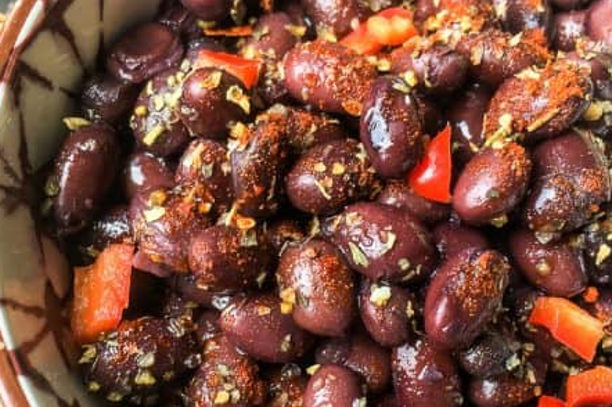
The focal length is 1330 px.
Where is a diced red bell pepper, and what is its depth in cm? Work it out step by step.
Pixel: (101, 292)
Opposite edges: (79, 344), (122, 242)
Size in pixels = √((122 − 79)² + (344 − 242)²) = 111 px
Actual size ≈ 1.2 cm
Depth = focal length × actual size ÷ size in pixels = 1330 × 1.2 ÷ 111 = 14.4 cm
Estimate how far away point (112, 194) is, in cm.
15.5
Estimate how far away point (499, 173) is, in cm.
14.1
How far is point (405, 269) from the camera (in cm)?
14.0
